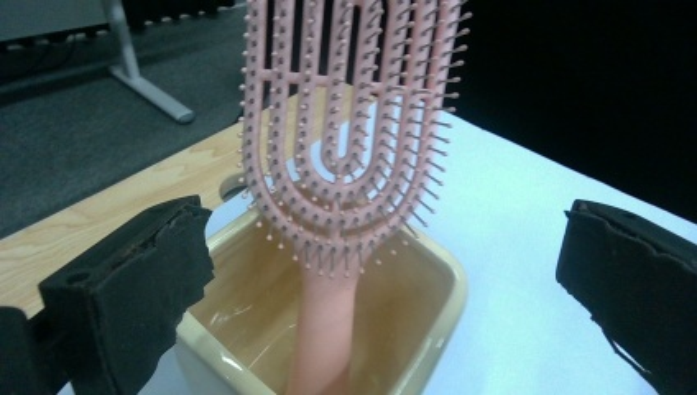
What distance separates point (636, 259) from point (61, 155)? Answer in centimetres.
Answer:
About 144.1 cm.
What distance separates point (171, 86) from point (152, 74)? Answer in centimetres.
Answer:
About 12.5 cm.
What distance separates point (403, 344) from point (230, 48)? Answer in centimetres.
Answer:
About 195.0 cm.
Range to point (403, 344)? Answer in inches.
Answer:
About 6.6 in.
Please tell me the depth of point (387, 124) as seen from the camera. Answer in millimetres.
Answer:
About 88 mm.
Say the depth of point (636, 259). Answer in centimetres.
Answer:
About 6.9 cm.
